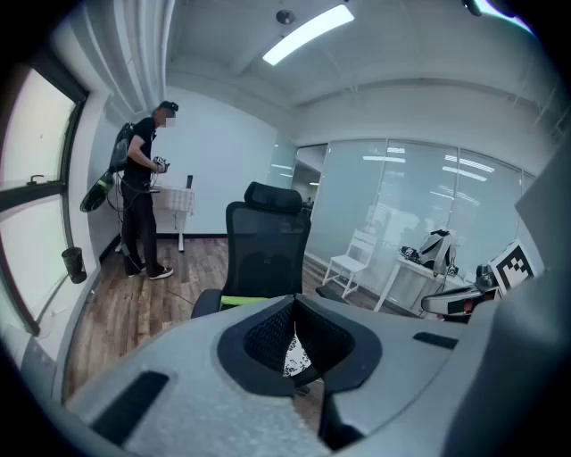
What's the length of the vector from the point at x=358, y=181 to the point at x=247, y=314? In feet, please. Answer in JSON.
Answer:
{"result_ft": 7.9}
Checking: how far is the point at x=216, y=195 from my camera right now? In feet, please. Answer in JSON.
Answer:
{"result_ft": 7.0}
Distance of the point at x=344, y=253 relative to the point at x=205, y=274? In feet, please. Answer in JSON.
Answer:
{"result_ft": 6.7}
Let me know the depth of the point at x=205, y=274. In feet, please. Answer in JSON.
Answer:
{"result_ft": 4.6}
Can you tell if the point at x=358, y=181 is more than 9 feet away from the camera? Answer in JSON.
Answer:
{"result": false}
Say which is more distant from the camera: the point at x=344, y=253 or the point at x=192, y=198. Answer in JSON.
Answer:
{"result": "point at x=344, y=253"}
Looking at this photo, what's the depth of the point at x=227, y=128? In feet, please. Answer in JSON.
Answer:
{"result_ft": 6.2}
Quick check: how far is the point at x=216, y=195 from the point at x=227, y=128? In feet, please. Answer in JSON.
Answer:
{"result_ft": 3.9}
